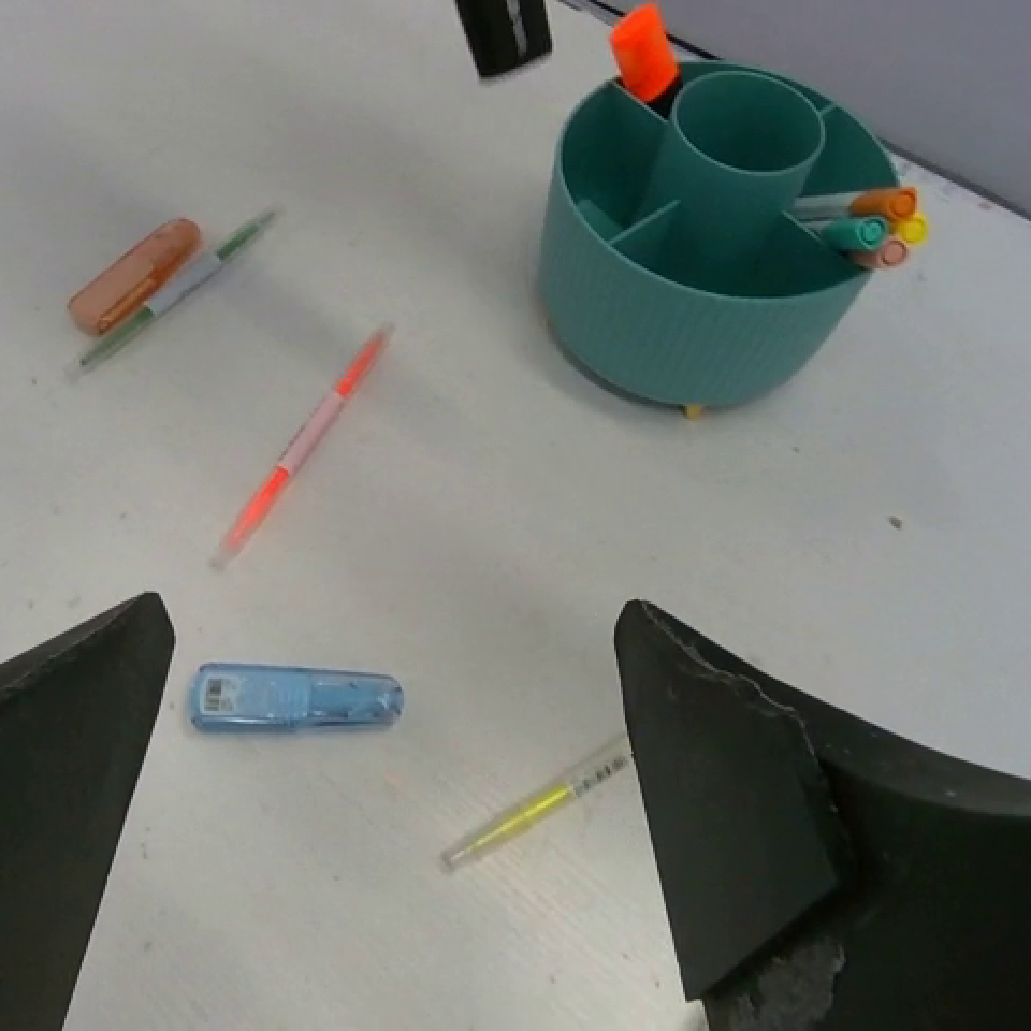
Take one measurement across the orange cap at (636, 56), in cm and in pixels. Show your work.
Actual size ≈ 2.4 cm
Edge pixels: (618, 63), (668, 45)
Size in the image = √((668 - 618)² + (63 - 45)²) = 53 px
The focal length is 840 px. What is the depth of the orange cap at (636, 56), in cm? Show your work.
Distance = focal length × actual size / size in the image = 840 × 2.4 / 53 = 38.0 cm
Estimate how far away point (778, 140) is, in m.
0.361
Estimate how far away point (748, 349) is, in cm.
35.5
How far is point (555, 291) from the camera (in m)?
0.395
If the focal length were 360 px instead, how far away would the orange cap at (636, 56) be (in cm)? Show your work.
Distance = focal length × actual size / size in the image = 360 × 2.4 / 53 = 16.3 cm
